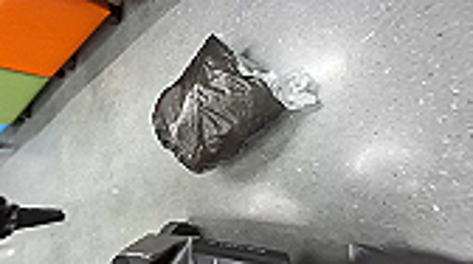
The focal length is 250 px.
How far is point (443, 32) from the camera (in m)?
0.535
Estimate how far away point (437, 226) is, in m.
0.511
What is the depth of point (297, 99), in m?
0.637
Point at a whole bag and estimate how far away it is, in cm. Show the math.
Location: (212, 113)
Opposite edges: (175, 153), (252, 67)
Size in pixels = √((252 − 175)² + (153 − 67)²) = 115 px
Real size ≈ 27.7 cm
Depth = focal length × real size ÷ size in pixels = 250 × 27.7 ÷ 115 = 60.2 cm
